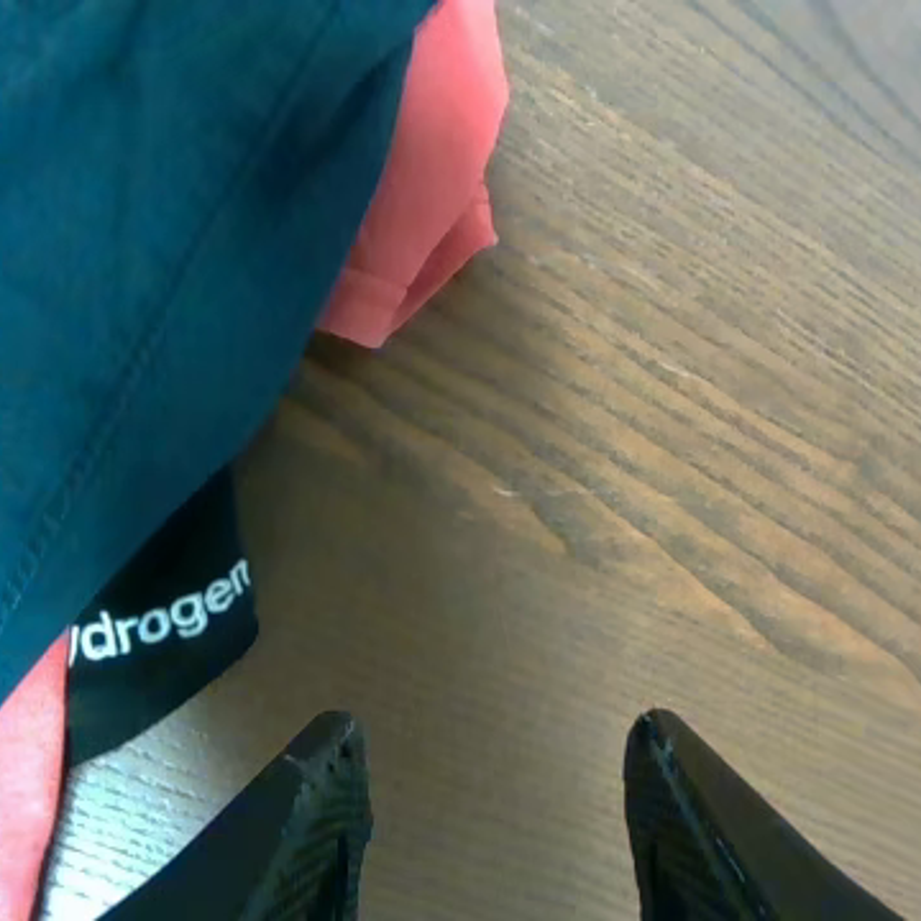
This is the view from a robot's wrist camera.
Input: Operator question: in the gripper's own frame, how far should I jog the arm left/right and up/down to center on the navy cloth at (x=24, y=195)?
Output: Go 3.6 inches left and 1.9 inches up.
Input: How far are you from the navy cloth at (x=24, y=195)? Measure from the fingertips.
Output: About 5.5 inches straight-line.
